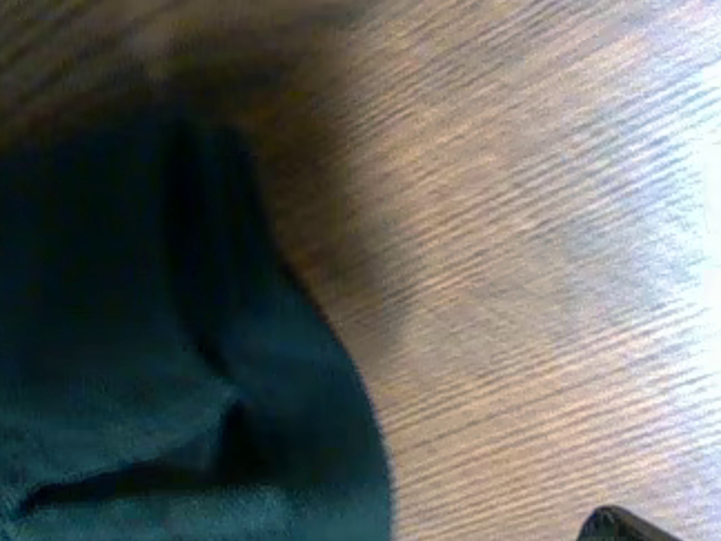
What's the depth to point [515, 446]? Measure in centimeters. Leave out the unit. 14.2
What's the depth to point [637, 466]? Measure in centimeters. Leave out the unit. 14.1
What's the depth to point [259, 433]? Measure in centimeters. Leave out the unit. 14.1
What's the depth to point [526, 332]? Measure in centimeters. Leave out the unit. 13.0
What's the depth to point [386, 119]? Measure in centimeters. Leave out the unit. 11.5
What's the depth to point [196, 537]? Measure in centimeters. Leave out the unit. 15.3
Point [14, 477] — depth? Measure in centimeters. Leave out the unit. 14.9
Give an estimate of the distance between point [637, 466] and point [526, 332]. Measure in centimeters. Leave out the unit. 3.6
